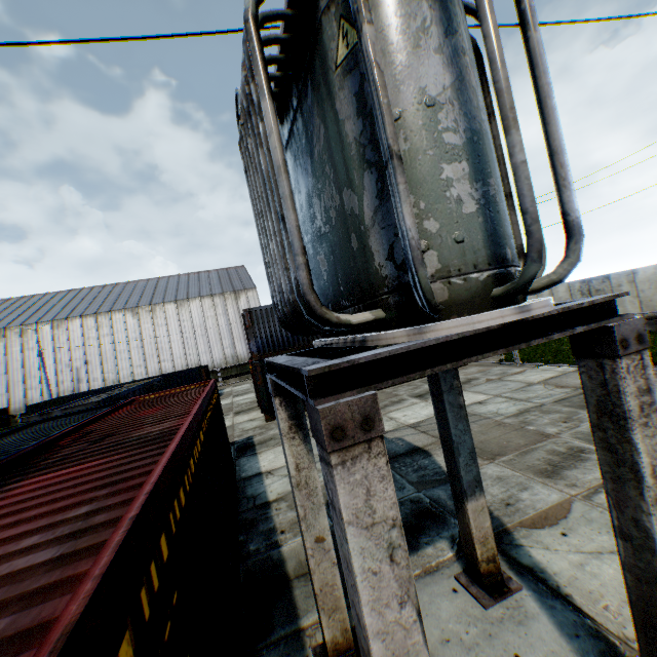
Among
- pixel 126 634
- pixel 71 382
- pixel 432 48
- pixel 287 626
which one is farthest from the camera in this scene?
pixel 71 382

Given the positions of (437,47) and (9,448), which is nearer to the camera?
(437,47)

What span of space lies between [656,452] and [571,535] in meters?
3.79

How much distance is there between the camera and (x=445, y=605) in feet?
14.1

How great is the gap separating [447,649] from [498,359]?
19.0 metres

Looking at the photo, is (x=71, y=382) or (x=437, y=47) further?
(x=71, y=382)

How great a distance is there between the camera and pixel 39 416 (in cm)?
1248

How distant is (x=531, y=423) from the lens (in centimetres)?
942

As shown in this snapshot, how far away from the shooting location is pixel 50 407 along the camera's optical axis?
24203 millimetres

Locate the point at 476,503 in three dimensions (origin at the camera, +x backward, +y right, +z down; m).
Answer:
(-4.36, 1.97, 2.32)

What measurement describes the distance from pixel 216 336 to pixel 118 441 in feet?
124

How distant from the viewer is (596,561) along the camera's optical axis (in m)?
4.48

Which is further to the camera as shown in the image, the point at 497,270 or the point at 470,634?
the point at 470,634

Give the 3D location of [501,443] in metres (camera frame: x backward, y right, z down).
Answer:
(-8.54, 4.50, 3.00)

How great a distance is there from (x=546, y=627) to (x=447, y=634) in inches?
43.9

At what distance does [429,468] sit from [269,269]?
22.6 ft

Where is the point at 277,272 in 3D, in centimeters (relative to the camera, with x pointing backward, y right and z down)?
(-304, -47, -52)

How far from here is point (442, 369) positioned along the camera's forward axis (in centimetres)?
193

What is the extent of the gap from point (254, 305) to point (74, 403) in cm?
2823

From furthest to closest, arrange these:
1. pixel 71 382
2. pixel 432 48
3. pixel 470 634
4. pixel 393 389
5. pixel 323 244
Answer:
pixel 71 382
pixel 393 389
pixel 470 634
pixel 323 244
pixel 432 48

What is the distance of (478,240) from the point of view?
2.11 metres

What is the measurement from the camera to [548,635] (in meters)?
3.66

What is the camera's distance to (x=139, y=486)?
2.78 m
